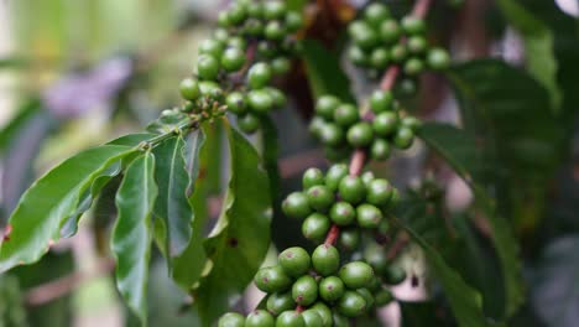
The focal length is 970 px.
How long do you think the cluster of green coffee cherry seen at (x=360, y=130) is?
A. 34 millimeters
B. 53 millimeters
B
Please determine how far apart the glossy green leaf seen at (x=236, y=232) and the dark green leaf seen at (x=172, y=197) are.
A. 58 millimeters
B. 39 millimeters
A
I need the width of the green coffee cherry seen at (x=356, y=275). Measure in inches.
0.5 inches.
